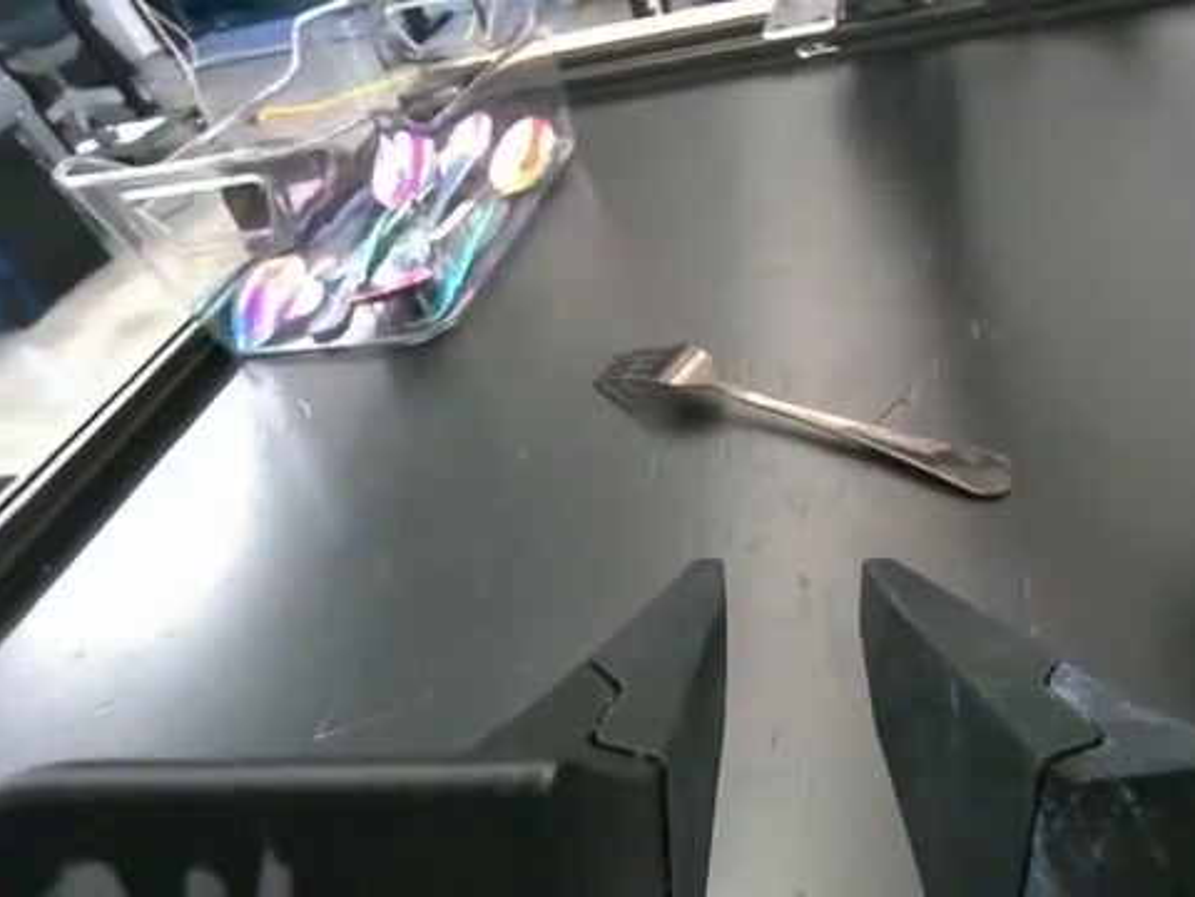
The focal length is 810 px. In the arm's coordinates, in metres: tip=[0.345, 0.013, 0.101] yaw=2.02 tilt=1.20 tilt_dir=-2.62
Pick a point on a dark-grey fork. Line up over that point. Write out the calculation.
Dark-grey fork: pixel (802, 427)
Where the gripper would land: (862, 896)
Offset right in the image ≈ 0.000 m
Offset up in the image ≈ 0.158 m
Image right, in the arm's axes = (cos(yaw), sin(yaw)) = (cos(2.02), sin(2.02)) = (-0.434, 0.901)
Image up, in the arm's axes = (-sin(yaw), cos(yaw)) = (-0.901, -0.434)
Move = offset right × image right + offset up × image up = 0.000 × (-0.434, 0.901) + 0.158 × (-0.901, -0.434) = (-0.142, -0.069) m
Goal = tip + move = (0.345, 0.013) + (-0.142, -0.069) = (0.203, -0.056) m
Distance to move = √((-0.142)² + (-0.069)²) = 0.158 m
Already lined up (within 0.02 m)? 0.158 ≥ 0.02, so no
